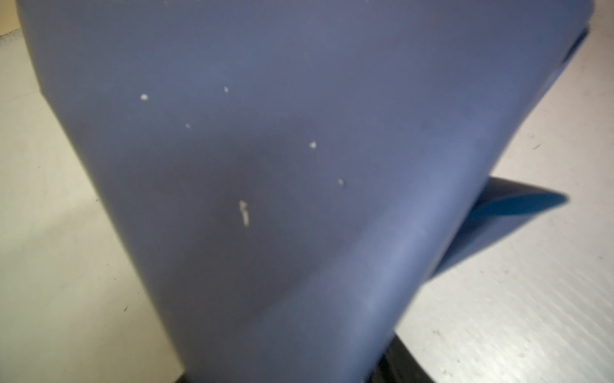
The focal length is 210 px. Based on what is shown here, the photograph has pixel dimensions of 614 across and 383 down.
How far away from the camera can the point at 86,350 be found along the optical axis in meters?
0.108

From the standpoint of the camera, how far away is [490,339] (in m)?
0.096

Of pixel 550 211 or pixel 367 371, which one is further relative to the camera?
pixel 550 211

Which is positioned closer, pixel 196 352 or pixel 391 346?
pixel 391 346

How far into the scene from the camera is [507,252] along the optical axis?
0.110 meters

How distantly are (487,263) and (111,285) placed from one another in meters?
0.205

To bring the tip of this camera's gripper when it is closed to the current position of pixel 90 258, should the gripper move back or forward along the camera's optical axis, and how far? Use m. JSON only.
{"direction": "forward", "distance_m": 0.035}

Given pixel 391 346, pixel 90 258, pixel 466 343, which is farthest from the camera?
pixel 90 258

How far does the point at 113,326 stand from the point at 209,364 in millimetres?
93

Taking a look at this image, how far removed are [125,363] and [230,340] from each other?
81mm

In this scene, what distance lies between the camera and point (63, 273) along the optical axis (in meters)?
0.127

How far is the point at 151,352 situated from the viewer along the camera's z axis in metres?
0.105

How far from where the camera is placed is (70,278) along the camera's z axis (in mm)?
125

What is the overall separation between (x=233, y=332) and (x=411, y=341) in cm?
8.0

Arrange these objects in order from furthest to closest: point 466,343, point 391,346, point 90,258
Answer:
point 90,258
point 466,343
point 391,346

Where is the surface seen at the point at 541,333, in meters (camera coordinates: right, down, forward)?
(0.106, 0.059, 0.095)

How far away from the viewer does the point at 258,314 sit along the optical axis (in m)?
0.089

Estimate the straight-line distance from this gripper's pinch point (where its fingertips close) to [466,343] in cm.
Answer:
7.5

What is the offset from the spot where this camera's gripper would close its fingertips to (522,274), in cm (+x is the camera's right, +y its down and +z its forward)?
(10.8, -1.3, 1.1)

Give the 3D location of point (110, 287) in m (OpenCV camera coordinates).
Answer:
(-0.110, 0.051, 0.120)

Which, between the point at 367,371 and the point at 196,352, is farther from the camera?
the point at 196,352

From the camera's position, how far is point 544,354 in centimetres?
9.2

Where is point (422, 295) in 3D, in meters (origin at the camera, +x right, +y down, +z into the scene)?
(0.058, 0.048, 0.106)

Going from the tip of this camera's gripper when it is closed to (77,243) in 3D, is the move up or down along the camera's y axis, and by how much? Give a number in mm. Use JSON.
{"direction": "up", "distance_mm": 20}

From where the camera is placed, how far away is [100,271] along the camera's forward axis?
0.125 metres

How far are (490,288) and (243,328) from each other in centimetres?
11.6
